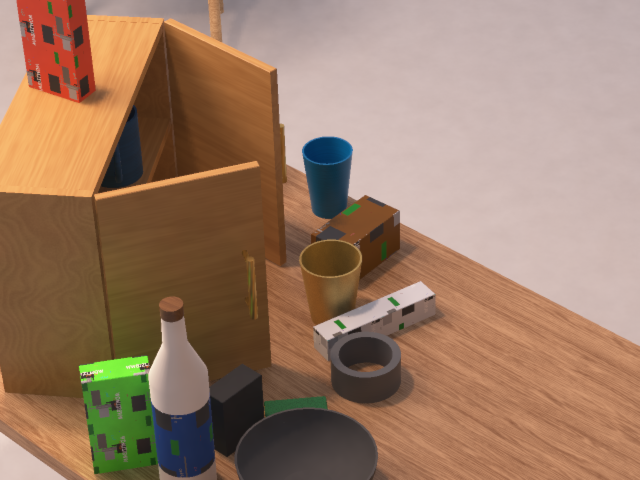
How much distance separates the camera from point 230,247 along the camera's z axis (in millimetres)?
2490

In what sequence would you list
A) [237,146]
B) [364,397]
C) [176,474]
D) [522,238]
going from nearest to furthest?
[176,474]
[364,397]
[237,146]
[522,238]

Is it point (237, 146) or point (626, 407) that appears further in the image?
point (237, 146)

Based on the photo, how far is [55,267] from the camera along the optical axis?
246.1 cm

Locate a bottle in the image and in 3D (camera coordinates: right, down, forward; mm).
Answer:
[181,402], at (-175, 206, 2329)

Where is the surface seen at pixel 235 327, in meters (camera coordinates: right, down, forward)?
(-0.118, 0.122, 2.574)

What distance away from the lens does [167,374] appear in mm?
2316

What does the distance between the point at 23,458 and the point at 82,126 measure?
4.031ft

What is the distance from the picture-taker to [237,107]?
106.71 inches

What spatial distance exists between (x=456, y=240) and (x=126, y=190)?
1.79 meters

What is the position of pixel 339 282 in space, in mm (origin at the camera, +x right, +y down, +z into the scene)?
(28, 61, 2638)

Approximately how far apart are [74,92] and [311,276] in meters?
0.43

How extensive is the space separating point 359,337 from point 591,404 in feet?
1.11

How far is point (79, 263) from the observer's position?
2.45m

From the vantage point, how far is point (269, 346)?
261.4cm

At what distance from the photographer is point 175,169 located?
9.489 feet

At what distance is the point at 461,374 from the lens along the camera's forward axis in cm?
261.6

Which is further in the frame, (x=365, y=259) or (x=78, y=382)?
(x=365, y=259)
